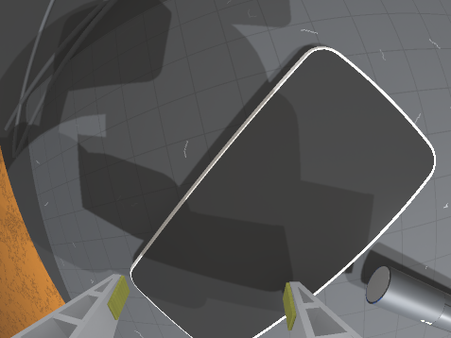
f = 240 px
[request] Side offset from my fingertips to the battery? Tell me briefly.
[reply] Close to 9.0 centimeters right.
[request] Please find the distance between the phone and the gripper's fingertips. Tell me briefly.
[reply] The phone is 4.9 centimeters away.
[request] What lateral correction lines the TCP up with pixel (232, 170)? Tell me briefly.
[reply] 1.1 centimeters right.
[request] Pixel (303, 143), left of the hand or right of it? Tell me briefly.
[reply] Right for pixel (303, 143).
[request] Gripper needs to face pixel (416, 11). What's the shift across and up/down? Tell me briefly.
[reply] 10.0 centimeters right and 12.7 centimeters up.
